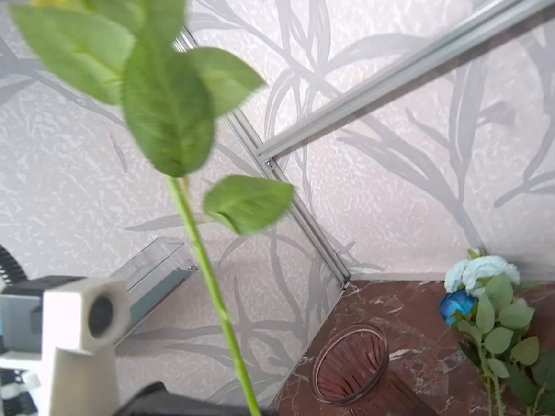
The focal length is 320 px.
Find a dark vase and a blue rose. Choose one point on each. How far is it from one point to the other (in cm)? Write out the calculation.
Dark vase: pixel (360, 393), depth ≈ 31.1 cm
Blue rose: pixel (456, 301), depth ≈ 53.5 cm
Gap in the image plane ≈ 20.2 cm
Depth gap = 53.5 - 31.1 = 22.4 cm
Distance = sqrt(gap in the image plane^2 + depth gap^2) = sqrt(20.2^2 + 22.4^2) = 30.2 cm
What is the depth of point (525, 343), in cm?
45.2
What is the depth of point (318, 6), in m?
0.51
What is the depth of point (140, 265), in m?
0.63
